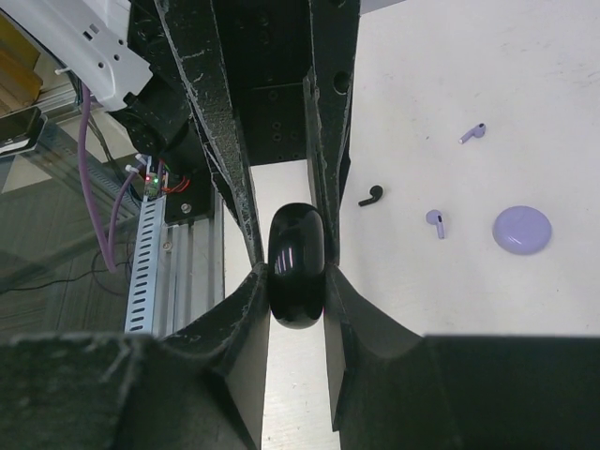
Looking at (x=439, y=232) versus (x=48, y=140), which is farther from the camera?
(x=48, y=140)

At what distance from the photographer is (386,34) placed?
1.826ft

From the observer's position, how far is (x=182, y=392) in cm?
4.6

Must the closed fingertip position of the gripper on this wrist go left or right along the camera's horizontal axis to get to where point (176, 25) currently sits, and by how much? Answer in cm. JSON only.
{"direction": "left", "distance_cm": 4.7}

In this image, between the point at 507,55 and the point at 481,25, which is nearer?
the point at 507,55

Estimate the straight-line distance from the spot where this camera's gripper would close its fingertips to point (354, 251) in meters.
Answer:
0.26

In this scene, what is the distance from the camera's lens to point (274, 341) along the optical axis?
1.238 ft

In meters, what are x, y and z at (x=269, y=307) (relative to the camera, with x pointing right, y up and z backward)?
(-0.011, -0.028, -0.127)

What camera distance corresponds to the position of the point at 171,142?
447 millimetres

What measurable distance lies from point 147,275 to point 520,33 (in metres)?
0.59

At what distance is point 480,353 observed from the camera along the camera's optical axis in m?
0.03

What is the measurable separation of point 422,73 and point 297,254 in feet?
1.53

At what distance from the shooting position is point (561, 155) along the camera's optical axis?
39.1cm

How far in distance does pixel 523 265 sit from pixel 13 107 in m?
0.92

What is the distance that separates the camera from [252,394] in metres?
0.09

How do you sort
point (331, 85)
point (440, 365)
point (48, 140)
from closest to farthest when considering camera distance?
1. point (440, 365)
2. point (331, 85)
3. point (48, 140)

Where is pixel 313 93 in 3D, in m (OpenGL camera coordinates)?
(0.005, 0.057, -0.155)

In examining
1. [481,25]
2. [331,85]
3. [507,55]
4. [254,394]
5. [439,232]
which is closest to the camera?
[254,394]

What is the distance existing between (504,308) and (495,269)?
1.54 inches

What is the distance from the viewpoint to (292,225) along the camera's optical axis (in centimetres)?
12.9

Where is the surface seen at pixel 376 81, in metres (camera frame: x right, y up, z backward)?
(0.106, 0.207, -0.515)

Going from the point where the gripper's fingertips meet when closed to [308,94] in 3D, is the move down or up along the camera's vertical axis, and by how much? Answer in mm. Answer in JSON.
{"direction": "up", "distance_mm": 79}

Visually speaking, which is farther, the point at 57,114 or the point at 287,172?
the point at 57,114

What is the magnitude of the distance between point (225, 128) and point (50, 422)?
0.14m

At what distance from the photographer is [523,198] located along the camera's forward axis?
0.38 metres

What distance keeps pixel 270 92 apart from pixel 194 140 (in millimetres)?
333

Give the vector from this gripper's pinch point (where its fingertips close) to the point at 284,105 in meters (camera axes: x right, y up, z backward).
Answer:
(-0.007, 0.081, -0.040)
